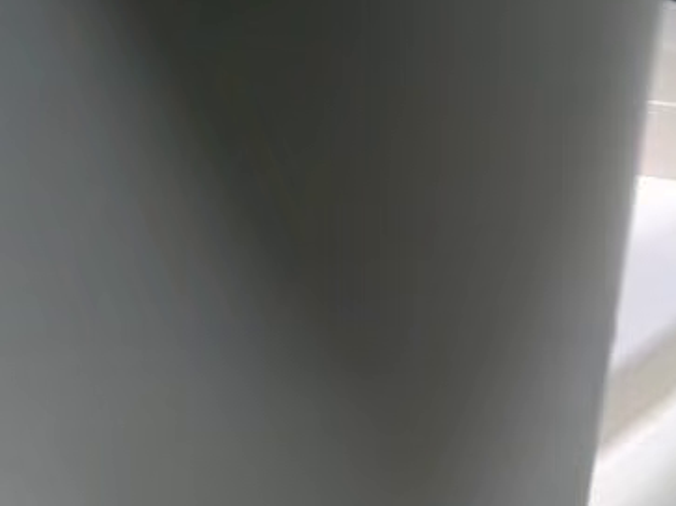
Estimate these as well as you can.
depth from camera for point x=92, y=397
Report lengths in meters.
0.062 m
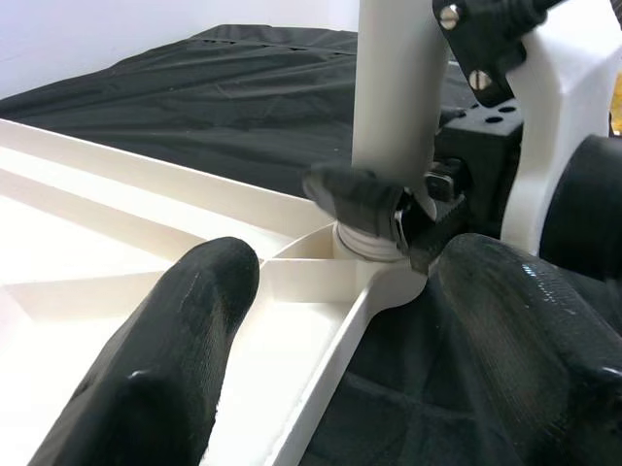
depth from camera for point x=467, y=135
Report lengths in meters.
0.118 m
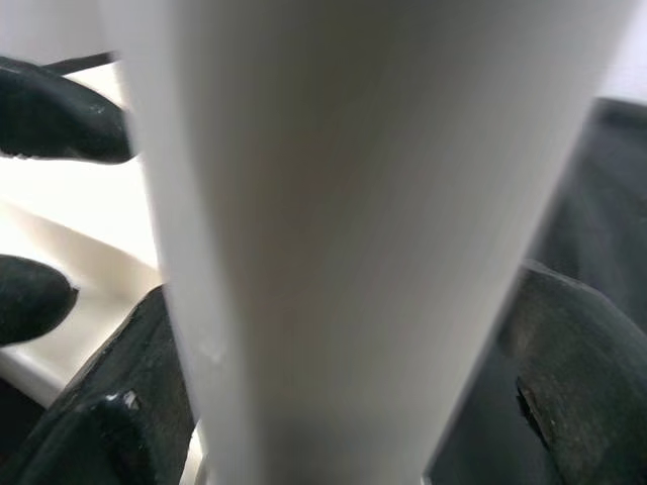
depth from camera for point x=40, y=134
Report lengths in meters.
0.105 m
